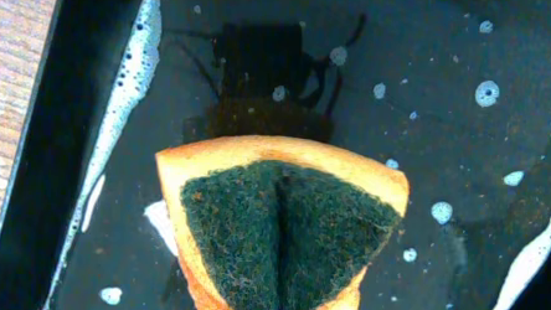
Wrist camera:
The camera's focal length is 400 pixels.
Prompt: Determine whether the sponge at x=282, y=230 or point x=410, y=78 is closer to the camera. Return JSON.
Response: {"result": "sponge at x=282, y=230"}

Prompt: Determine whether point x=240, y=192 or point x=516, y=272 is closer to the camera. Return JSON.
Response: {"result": "point x=240, y=192"}

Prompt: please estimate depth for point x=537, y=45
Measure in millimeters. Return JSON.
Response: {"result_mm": 137}

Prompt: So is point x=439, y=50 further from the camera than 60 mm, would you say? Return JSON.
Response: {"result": true}

